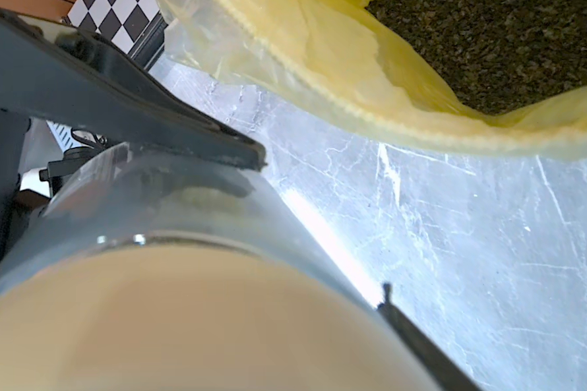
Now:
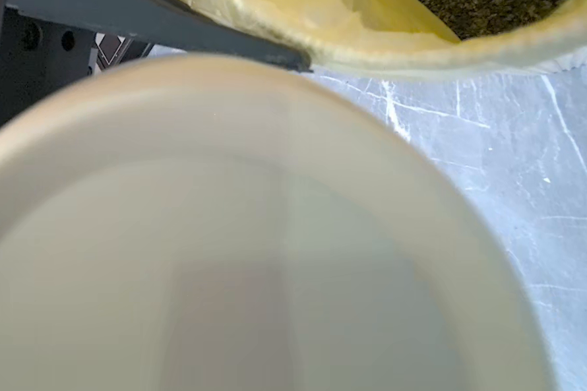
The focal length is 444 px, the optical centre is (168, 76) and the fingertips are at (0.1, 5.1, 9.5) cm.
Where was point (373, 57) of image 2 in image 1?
[424, 135]
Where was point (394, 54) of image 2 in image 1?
[442, 136]
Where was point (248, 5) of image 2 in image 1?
[302, 76]
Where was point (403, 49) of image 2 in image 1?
[448, 132]
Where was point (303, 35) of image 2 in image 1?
[355, 108]
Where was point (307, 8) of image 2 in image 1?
[357, 83]
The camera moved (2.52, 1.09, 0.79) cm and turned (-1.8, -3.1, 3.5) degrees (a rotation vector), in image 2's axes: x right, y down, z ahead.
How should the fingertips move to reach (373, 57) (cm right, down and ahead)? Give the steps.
Match in image 1: (424, 135)
Lens distortion: small
Corrected for the turn = (424, 135) rotated by (1.8, 3.1, -3.5) degrees = (459, 106)
Parallax in x = 459 - 373 = 86 px
Pixels from centre = 459 - 168 = 291 px
Depth = (focal length · move right - pixels from centre · move ahead) / parallax = (444 · 2.52 - 291 · 0.79) / 86 = (1118.88 - 229.89) / 86 = 888.99 / 86 = 10.3 cm
Right of the camera = (x - centre x) · depth / focal length = (373 - 168) · 10.3 / 444 = 4.8 cm
Down from the camera = (y - centre y) · depth / focal length = (57 - 76) · 10.3 / 444 = -0.4 cm
From the fingertips = (right, down, depth) - fingertips = (4.8, -0.4, 10.3) - (0.1, 5.1, 9.5) = (4.7, -5.5, 0.8) cm
Would closing now pinch that exact spot? no
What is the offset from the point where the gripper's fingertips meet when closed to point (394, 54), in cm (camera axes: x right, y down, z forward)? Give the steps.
Match in image 1: (442, 136)
Lens distortion: small
Corrected for the turn = (442, 136) rotated by (1.8, 3.1, -3.5) degrees = (478, 106)
Parallax in x = 478 - 394 = 84 px
Pixels from centre = 478 - 168 = 310 px
Depth = (focal length · move right - pixels from centre · move ahead) / parallax = (444 · 2.52 - 310 · 0.79) / 84 = (1118.88 - 244.9) / 84 = 873.98 / 84 = 10.4 cm
Right of the camera = (x - centre x) · depth / focal length = (394 - 168) · 10.4 / 444 = 5.3 cm
Down from the camera = (y - centre y) · depth / focal length = (54 - 76) · 10.4 / 444 = -0.5 cm
From the fingertips = (right, down, depth) - fingertips = (5.3, -0.5, 10.4) - (0.1, 5.1, 9.5) = (5.2, -5.6, 0.9) cm
Would closing now pinch that exact spot? no
